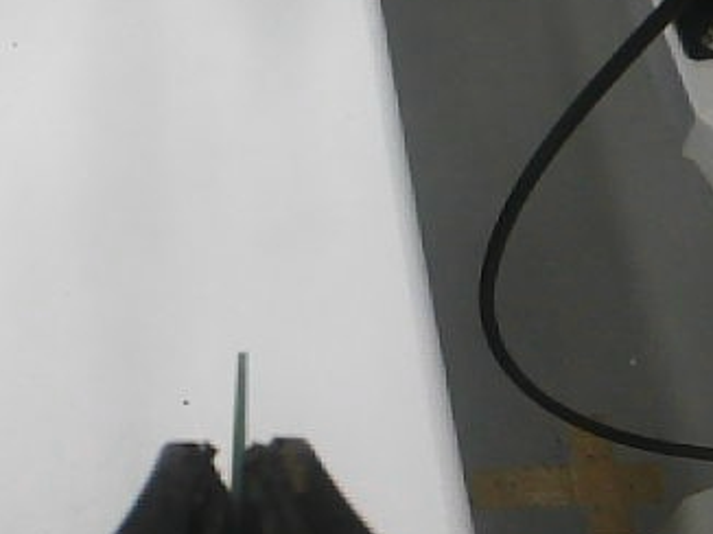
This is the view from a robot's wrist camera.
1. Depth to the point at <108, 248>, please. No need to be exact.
38 centimetres
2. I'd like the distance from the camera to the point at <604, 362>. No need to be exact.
121 centimetres
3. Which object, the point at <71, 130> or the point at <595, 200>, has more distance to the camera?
The point at <595, 200>
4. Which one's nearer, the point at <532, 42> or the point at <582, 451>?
The point at <582, 451>
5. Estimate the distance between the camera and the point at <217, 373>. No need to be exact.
35 centimetres
